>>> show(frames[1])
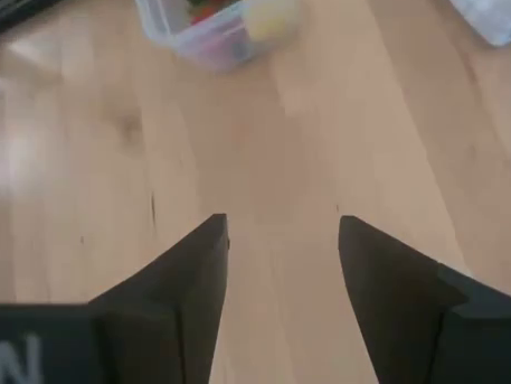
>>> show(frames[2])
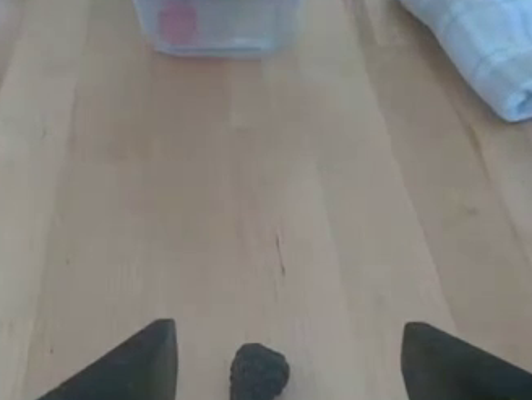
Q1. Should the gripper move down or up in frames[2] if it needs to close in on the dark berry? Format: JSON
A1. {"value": "down"}

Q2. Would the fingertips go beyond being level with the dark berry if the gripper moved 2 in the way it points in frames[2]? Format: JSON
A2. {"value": false}

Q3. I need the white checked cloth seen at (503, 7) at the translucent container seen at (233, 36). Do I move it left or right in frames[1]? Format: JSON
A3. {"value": "left"}

